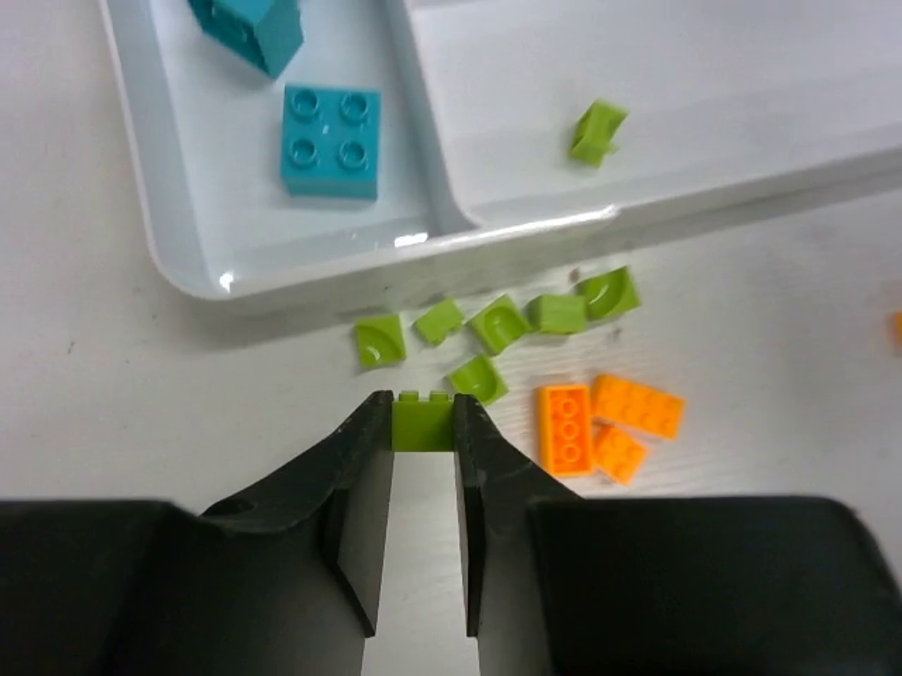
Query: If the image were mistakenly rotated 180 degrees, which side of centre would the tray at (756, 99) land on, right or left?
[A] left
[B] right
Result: [A]
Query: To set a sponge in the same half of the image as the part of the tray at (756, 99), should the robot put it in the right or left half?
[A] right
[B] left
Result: [A]
